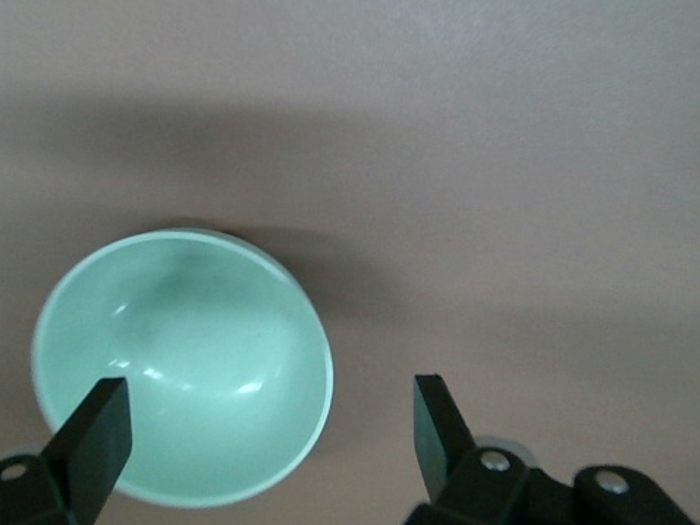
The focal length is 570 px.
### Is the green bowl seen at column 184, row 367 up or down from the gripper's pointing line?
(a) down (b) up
(a)

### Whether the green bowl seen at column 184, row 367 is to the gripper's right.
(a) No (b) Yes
(a)

